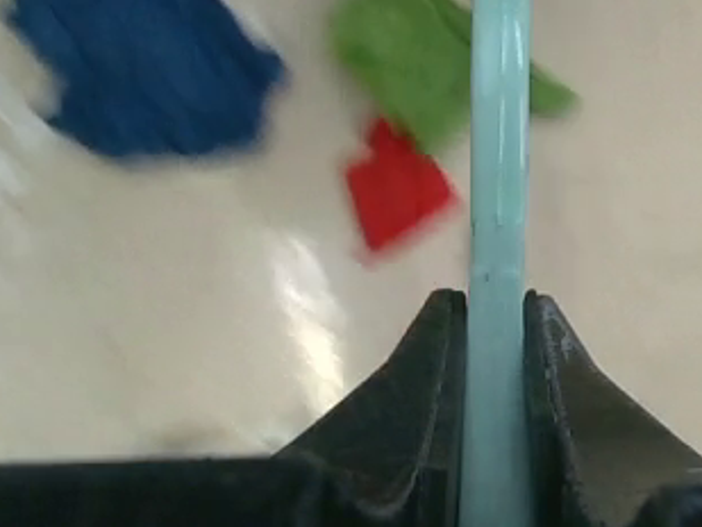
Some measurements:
Which is further into the scene, the brush handle located at 496,98 or the point at 607,155? Format: JSON Answer: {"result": "point at 607,155"}
Give me the range from the camera to the point at 612,214. Give it in cm. Round it. Format: JSON Answer: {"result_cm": 42}
Next, the distance between the brush handle located at 496,98 and the point at 607,155. Give it in cm. Round it. Format: JSON Answer: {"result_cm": 29}
Report the depth value at the point at 353,437. Give it in cm. Round it. Format: JSON Answer: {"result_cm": 9}
Depth reading at the point at 514,194, in cm? Round it. Format: JSON Answer: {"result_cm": 14}
i need the depth for the point at 371,457
Give it in cm. Round it. Format: JSON Answer: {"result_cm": 9}
Along the viewing direction, how far away is the point at 410,232, in cm? Round it. Format: JSON Answer: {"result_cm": 40}
